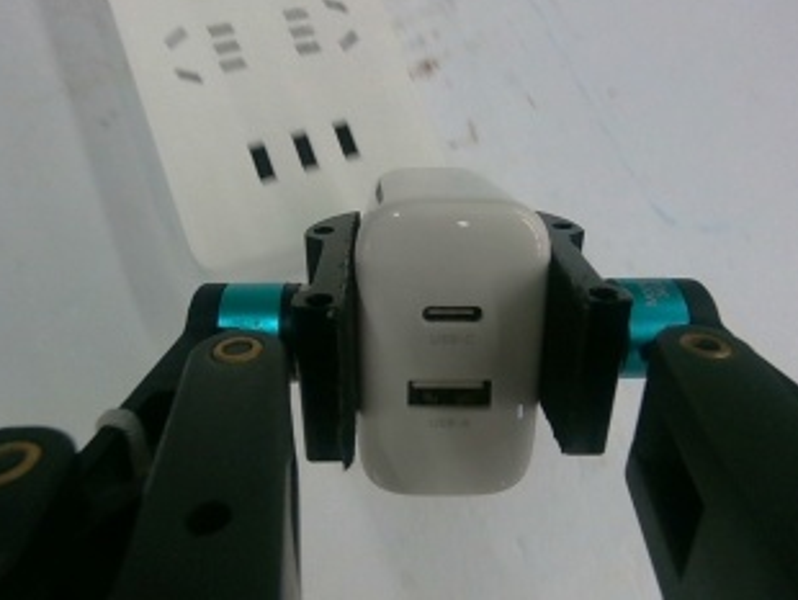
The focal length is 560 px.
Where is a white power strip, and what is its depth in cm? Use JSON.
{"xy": [287, 117], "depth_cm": 18.0}
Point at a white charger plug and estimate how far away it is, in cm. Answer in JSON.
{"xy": [451, 245], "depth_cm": 9.3}
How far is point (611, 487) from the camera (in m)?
0.212
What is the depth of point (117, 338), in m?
0.186
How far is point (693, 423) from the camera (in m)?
0.063
